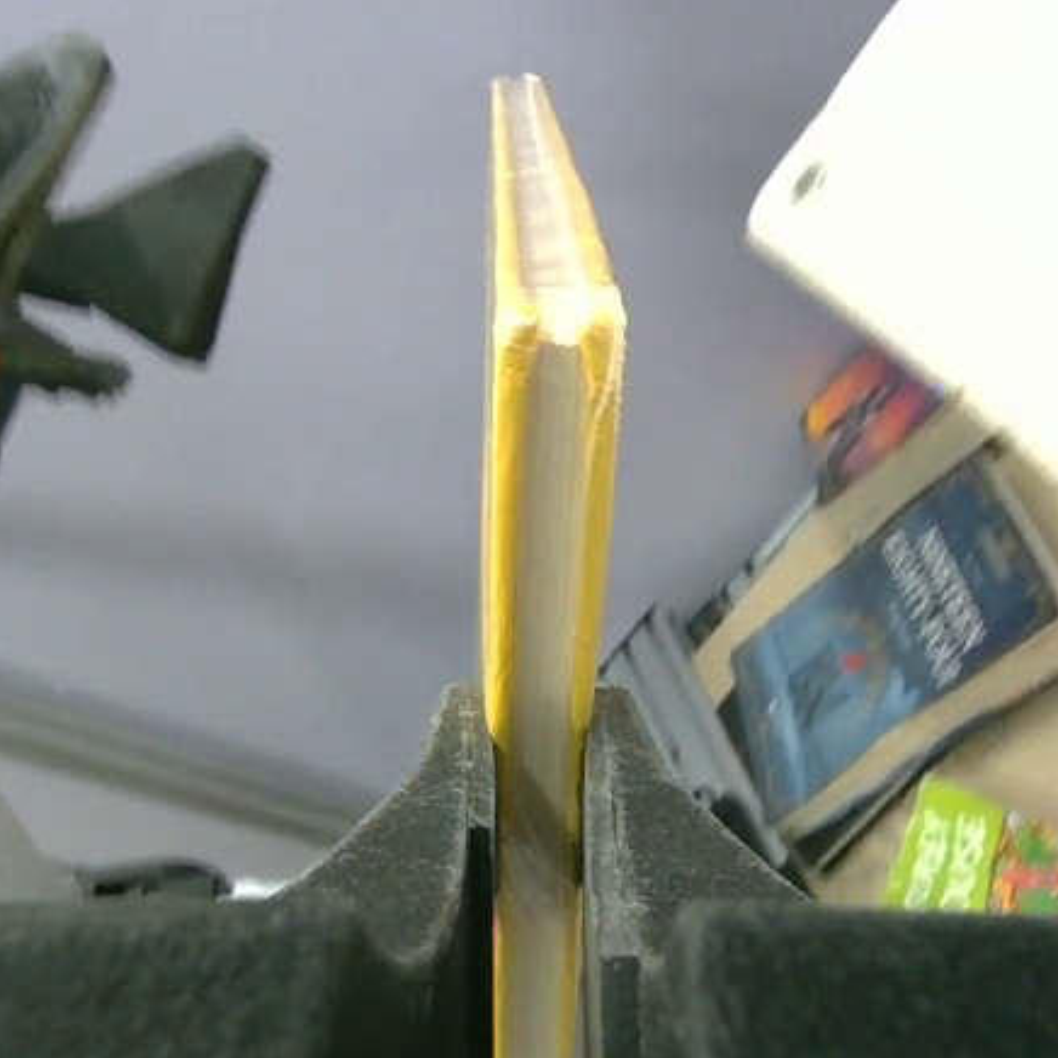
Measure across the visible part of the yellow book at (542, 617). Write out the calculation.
Real span ≈ 1.3 cm
Endpoints: (481, 616), (603, 619)
Span in pixels = √((603 − 481)² + (619 − 616)²) = 122 px
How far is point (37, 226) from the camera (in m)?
0.278
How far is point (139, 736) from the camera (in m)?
0.819
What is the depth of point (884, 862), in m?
0.600
